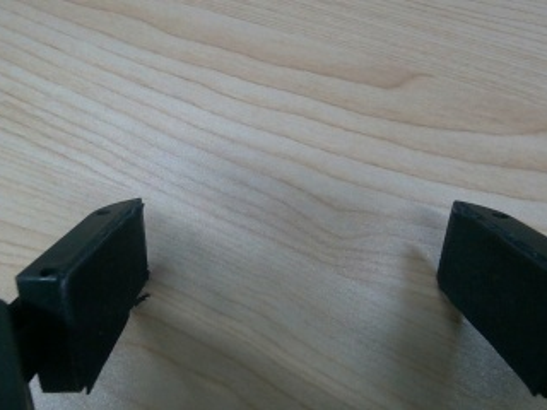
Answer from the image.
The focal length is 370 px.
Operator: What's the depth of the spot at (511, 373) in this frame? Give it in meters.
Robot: 0.097m from the camera.
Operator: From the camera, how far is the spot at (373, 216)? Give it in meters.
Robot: Roughly 0.116m.
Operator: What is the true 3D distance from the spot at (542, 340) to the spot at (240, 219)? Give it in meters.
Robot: That's roughly 0.076m.
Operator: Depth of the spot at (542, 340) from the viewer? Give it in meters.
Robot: Depth: 0.065m.
